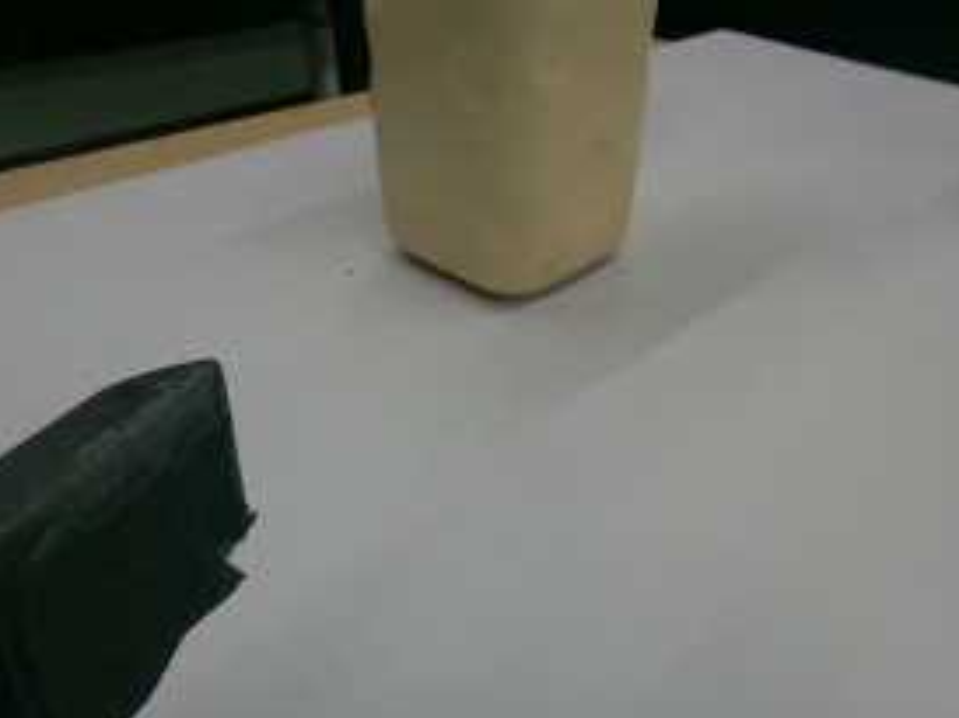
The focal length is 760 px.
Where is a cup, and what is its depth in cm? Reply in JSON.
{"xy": [512, 145], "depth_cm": 24.3}
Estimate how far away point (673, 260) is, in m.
0.325
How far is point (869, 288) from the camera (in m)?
0.317
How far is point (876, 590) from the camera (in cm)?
19.1
